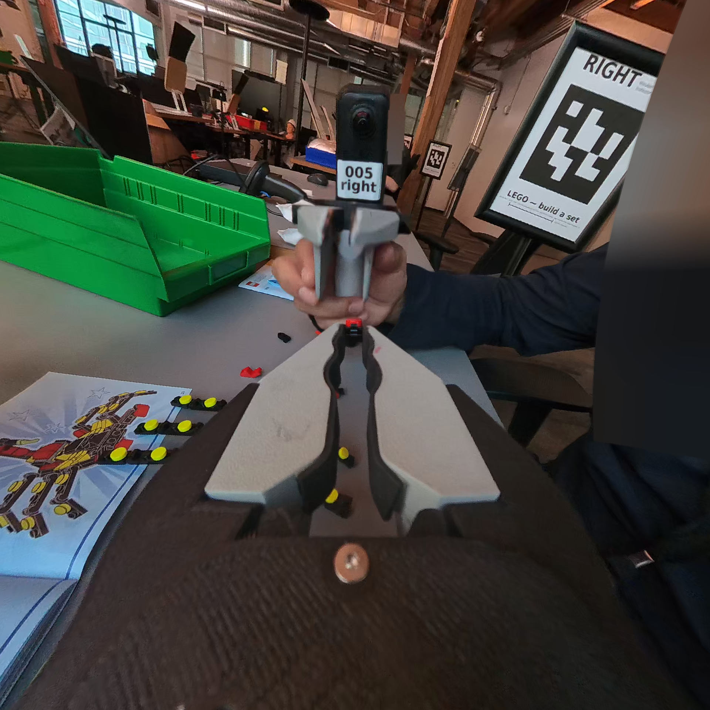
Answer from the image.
Q1. Is the green bin at pixel column 134, row 230 less than 0.1 m from the camera?
a) Yes b) No
A1. b) No

Q2. How far back from the lens is the open instruction booklet at pixel column 57, row 480?
a) 0.355 m b) 0.076 m c) 0.164 m d) 0.765 m
A2. c) 0.164 m

Q3. How far off is the grey table at pixel column 115, row 338 from whoever took this picture?
a) 0.276 m b) 0.585 m c) 0.061 m d) 0.130 m
A3. a) 0.276 m

Q4. From this vantage point, how far off is the point at column 105, row 613?
a) 0.047 m b) 0.102 m
A4. a) 0.047 m

Q5. What's the distance to the point at column 155, row 40 from the camera position?
a) 4.959 m b) 45.309 m c) 10.367 m d) 21.673 m
A5. a) 4.959 m

